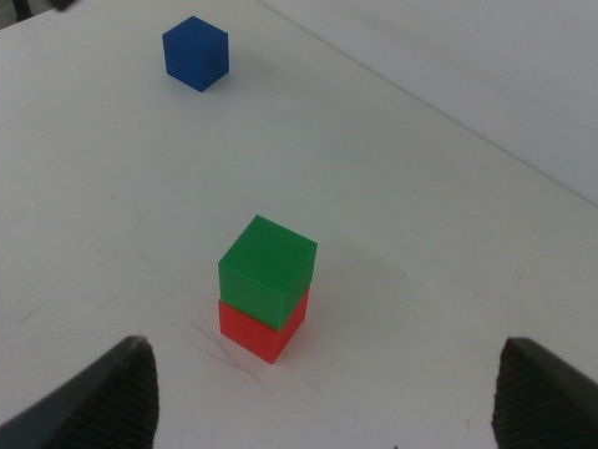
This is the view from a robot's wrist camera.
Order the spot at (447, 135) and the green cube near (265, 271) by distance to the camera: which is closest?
The green cube near (265, 271)
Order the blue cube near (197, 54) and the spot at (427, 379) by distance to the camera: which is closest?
The spot at (427, 379)
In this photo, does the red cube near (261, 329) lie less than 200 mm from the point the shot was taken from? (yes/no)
No
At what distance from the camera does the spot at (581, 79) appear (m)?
0.52 m
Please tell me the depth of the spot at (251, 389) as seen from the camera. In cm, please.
43 cm
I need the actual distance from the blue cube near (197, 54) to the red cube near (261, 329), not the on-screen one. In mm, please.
321 mm
